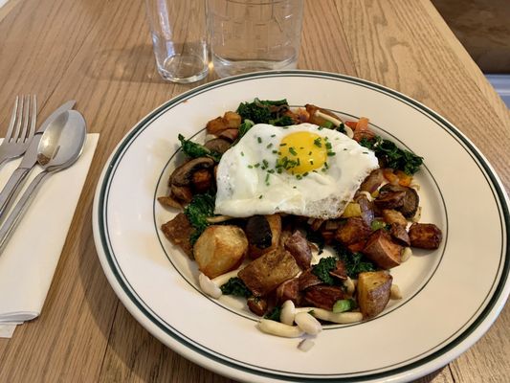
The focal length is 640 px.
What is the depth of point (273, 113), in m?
0.480
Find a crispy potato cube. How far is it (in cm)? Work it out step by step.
Pixel: (220, 249)
Endpoints: (198, 267), (242, 231)
Size in the image = √((242 − 198)² + (267 − 231)²) = 57 px
True size ≈ 3.5 cm
Distance = focal length × true size / size in the image = 640 × 3.5 / 57 = 39.3 cm
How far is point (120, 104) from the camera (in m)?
0.523
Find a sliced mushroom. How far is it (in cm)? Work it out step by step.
Pixel: (188, 170)
Endpoints: (169, 183), (210, 158)
Size in the image = √((210 − 169)² + (183 − 158)²) = 48 px
True size ≈ 3.3 cm
Distance = focal length × true size / size in the image = 640 × 3.3 / 48 = 44.0 cm
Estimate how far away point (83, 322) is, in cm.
37.3
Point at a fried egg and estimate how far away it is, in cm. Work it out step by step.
Pixel: (291, 171)
Endpoints: (216, 181), (377, 162)
Size in the image = √((377 − 216)² + (181 − 162)²) = 162 px
True size ≈ 10.9 cm
Distance = focal length × true size / size in the image = 640 × 10.9 / 162 = 43.1 cm
